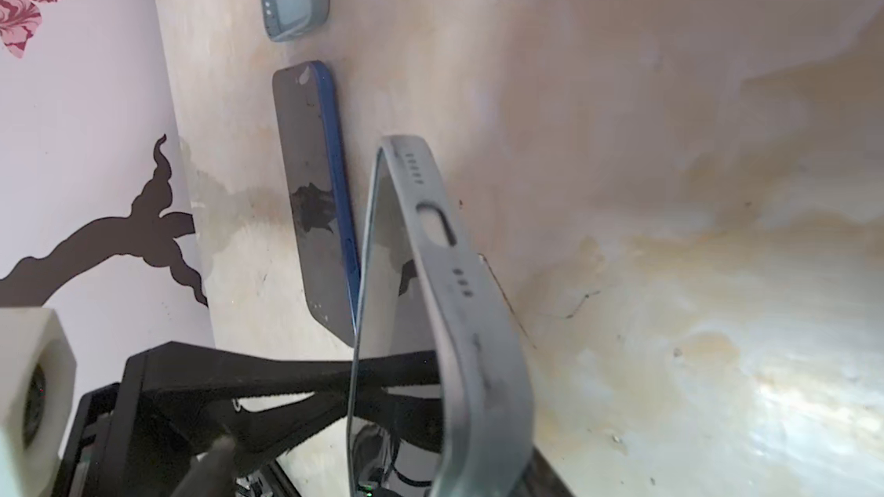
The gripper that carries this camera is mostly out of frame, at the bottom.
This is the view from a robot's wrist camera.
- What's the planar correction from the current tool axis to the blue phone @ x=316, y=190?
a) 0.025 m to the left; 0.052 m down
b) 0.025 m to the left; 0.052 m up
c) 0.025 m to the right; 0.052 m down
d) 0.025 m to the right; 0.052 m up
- a
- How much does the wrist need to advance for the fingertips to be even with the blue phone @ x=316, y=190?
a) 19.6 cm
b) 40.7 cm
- a
